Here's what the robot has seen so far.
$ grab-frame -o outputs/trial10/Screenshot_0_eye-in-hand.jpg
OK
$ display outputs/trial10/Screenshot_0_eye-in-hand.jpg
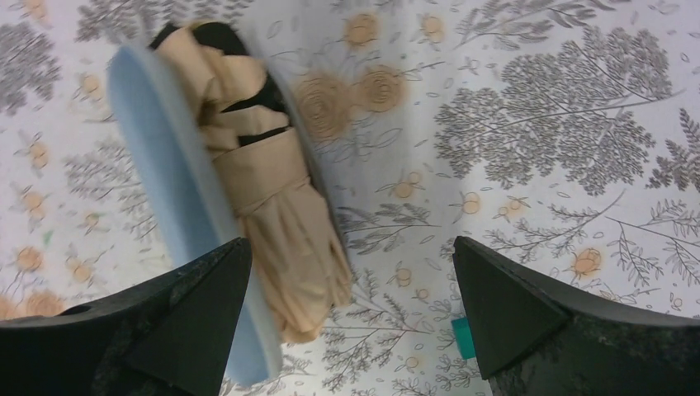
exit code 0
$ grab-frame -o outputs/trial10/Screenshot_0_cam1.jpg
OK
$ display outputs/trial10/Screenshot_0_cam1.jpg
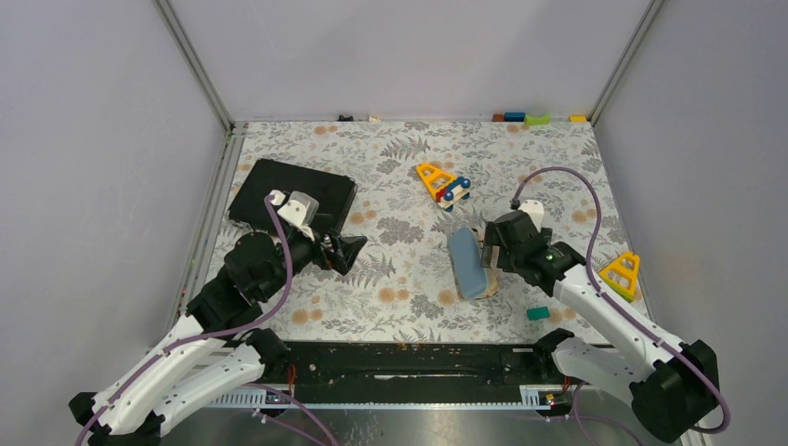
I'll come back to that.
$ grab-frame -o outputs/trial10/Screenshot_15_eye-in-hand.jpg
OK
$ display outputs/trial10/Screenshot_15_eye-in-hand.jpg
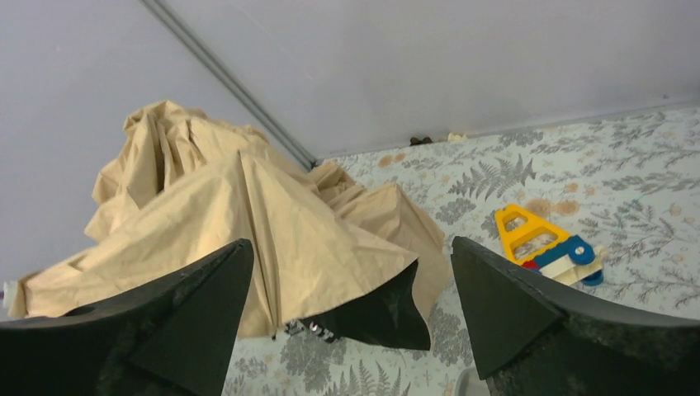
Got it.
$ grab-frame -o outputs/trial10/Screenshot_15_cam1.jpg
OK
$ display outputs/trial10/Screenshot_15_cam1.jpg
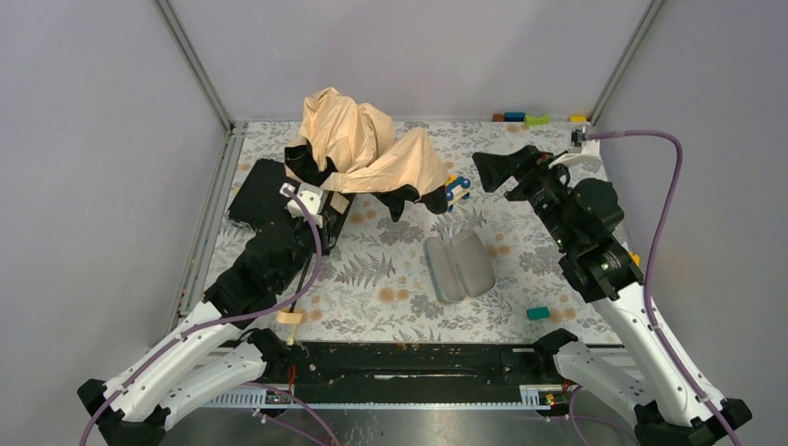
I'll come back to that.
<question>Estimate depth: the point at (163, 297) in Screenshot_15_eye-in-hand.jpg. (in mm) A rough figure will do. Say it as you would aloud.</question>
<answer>Eighty-four millimetres.</answer>
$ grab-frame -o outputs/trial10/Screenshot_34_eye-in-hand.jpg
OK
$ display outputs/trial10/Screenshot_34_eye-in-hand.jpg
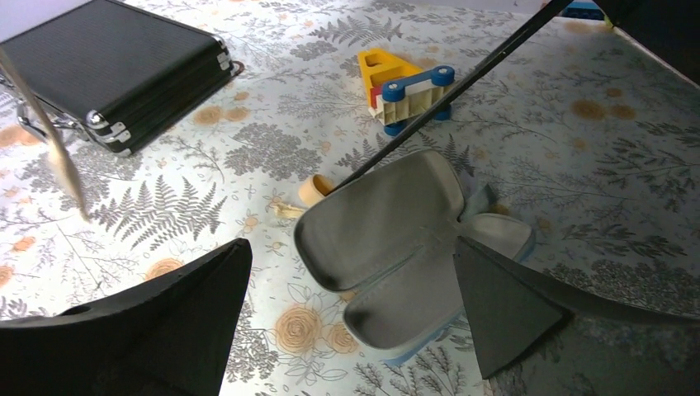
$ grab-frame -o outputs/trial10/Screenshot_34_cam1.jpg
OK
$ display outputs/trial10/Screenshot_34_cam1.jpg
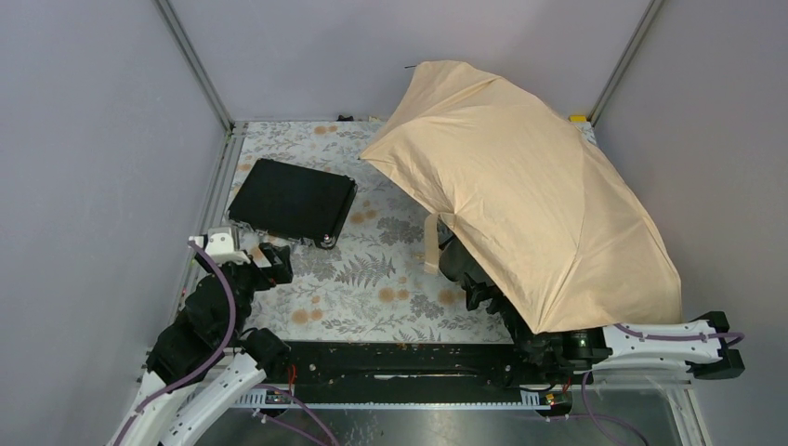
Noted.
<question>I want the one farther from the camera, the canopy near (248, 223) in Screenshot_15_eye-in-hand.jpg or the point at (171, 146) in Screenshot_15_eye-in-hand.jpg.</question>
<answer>The point at (171, 146) in Screenshot_15_eye-in-hand.jpg.</answer>
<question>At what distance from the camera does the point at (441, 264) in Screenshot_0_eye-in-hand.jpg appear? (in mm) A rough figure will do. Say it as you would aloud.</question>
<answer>Two hundred fifty-one millimetres.</answer>
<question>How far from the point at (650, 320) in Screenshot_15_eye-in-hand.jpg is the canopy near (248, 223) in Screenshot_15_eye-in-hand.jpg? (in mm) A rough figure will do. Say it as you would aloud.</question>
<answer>Two hundred twenty-three millimetres.</answer>
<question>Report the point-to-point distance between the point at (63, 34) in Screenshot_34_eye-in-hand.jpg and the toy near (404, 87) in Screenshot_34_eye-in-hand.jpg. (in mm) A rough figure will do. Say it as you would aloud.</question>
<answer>Five hundred ten millimetres.</answer>
